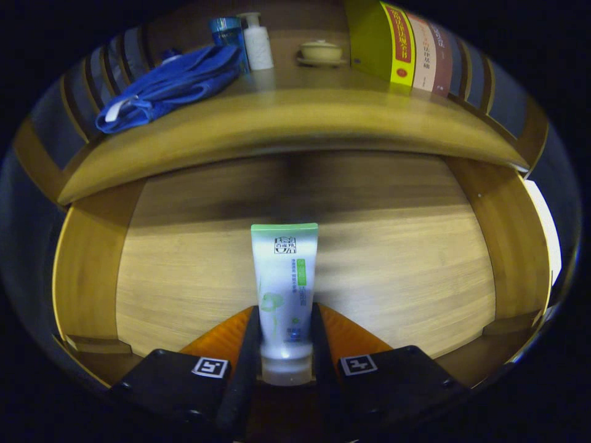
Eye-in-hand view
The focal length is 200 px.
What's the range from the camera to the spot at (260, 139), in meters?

0.105 m

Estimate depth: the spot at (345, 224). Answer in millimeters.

194 mm

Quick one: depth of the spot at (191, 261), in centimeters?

18.4 cm

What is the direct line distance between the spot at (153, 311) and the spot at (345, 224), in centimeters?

22.7 cm

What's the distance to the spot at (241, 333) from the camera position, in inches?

3.7 in

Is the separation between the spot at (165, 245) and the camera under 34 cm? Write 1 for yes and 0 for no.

1

